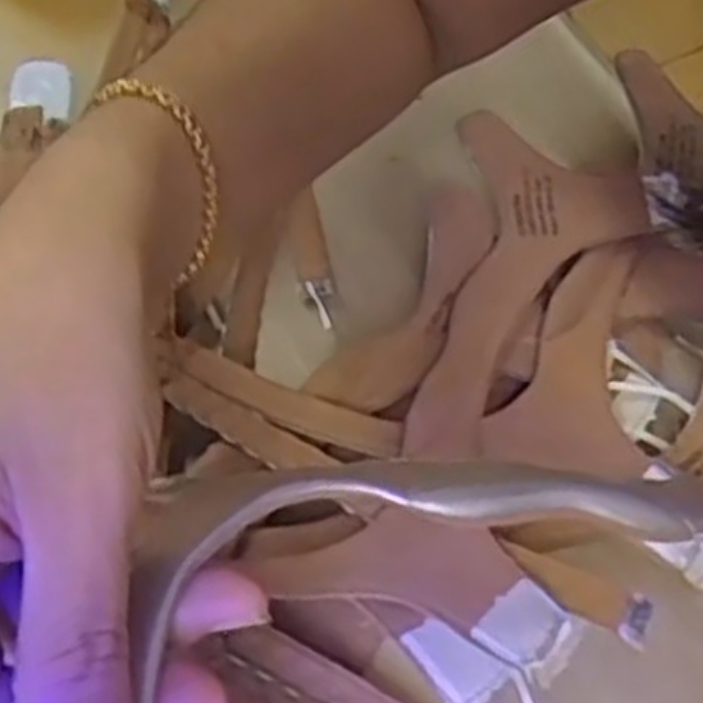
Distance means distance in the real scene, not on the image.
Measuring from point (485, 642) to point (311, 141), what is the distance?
15.3 centimetres

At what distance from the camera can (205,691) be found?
0.735 ft

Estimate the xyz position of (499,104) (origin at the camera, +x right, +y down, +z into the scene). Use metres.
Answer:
(0.066, -0.110, 0.473)

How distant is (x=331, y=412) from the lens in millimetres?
376

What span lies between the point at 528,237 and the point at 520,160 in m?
0.034

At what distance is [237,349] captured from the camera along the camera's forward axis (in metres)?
0.414

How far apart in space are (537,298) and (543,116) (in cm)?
11.3

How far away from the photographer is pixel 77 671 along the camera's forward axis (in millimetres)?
196

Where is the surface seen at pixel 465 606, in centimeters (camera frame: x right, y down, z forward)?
(3.3, 7.3, 33.1)

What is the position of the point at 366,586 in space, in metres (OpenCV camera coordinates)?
(0.004, 0.067, 0.329)

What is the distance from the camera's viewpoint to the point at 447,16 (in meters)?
0.363

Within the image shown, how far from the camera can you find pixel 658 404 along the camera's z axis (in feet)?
1.306

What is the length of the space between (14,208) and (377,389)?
18.9 cm

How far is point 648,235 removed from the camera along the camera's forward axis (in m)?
0.429

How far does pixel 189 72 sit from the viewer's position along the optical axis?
10.93 inches

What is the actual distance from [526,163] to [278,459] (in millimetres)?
163

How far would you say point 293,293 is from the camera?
422 millimetres
